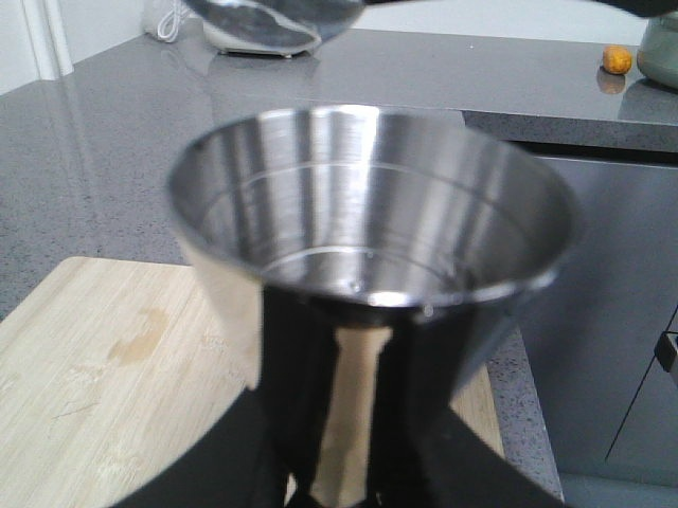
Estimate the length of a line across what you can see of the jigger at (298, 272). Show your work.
Actual size ≈ 5.1 cm
Opposite edges: (172, 207), (478, 366)
Apparent size = sqrt((478 - 172)^2 + (366 - 207)^2) = 345 px
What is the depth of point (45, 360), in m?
0.28
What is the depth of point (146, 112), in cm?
67.6
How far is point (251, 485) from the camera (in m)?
0.06
